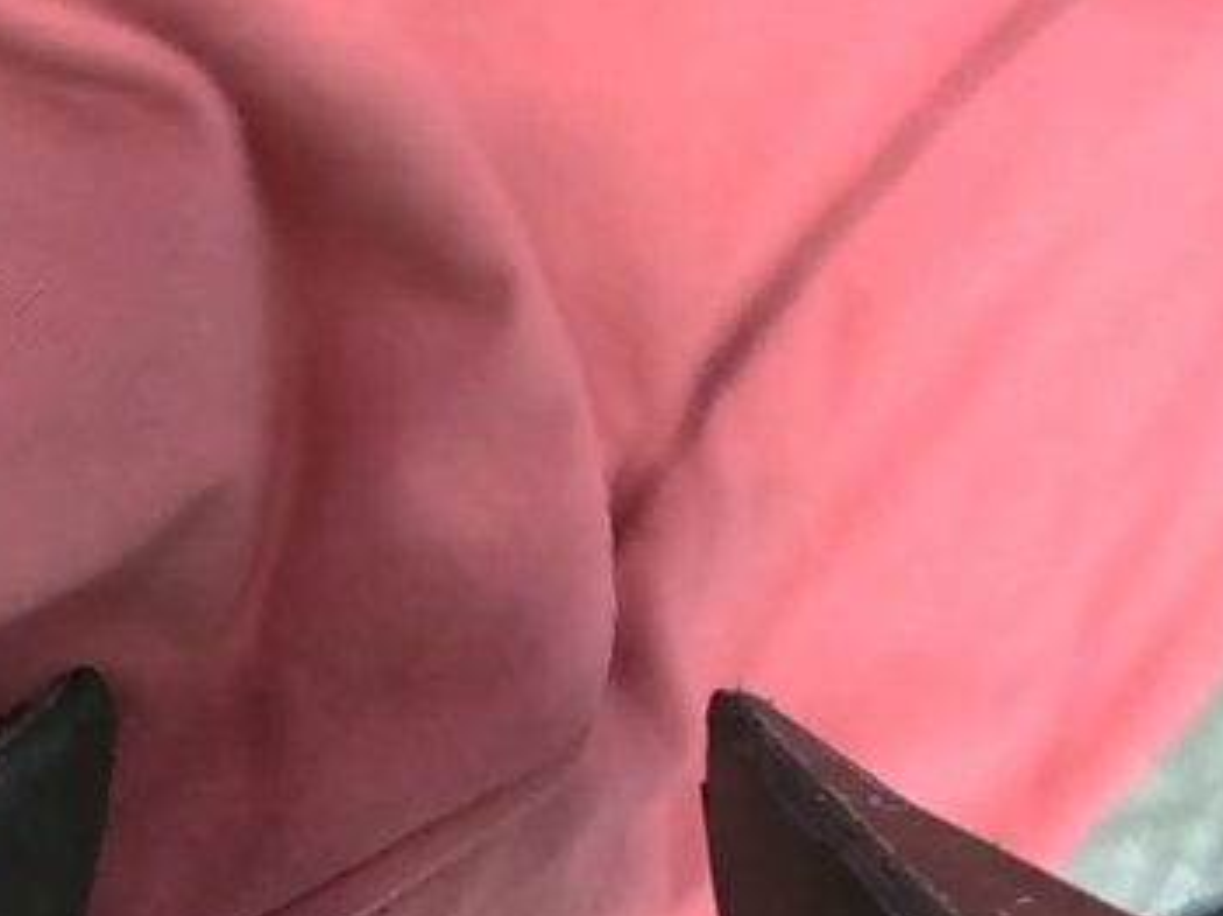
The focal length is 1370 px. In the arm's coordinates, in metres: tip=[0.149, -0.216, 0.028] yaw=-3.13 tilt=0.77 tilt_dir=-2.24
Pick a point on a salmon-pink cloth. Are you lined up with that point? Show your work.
Salmon-pink cloth: pixel (546, 229)
Where the gripper would land if lowered vertically: (345, 677)
Error right in the picture ≈ 0.030 m
Error up in the picture ≈ 0.050 m
Picture right, in the arm's axes = (cos(yaw), sin(yaw)) = (cos(-3.13), sin(-3.13)) = (-1.000, -0.012)
Picture up, in the arm's axes = (-sin(yaw), cos(yaw)) = (0.012, -1.000)
Move = error right × picture right + error up × picture up = 0.030 × (-1.000, -0.012) + 0.050 × (0.012, -1.000) = (-0.029, -0.050) m
Goal = tip + move = (0.149, -0.216) + (-0.029, -0.050) = (0.120, -0.266) m
Length of the move = √((-0.029)² + (-0.050)²) = 0.058 m
Lined up (within 0.02 m)? 0.058 ≥ 0.02, so no
